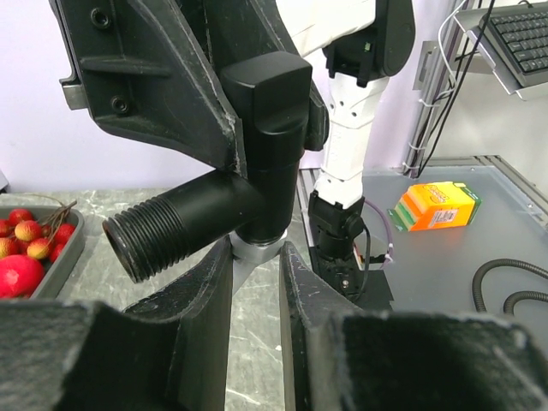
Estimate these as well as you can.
Checking: how far is the spot at (493,248) from my camera right now? -> Around 65.2 centimetres.
I'm trying to tell which is farther from the camera, the spot at (330,67) or the spot at (177,58). -> The spot at (330,67).
what is distance of the spot at (85,169) to the camera -> Around 81.8 centimetres.
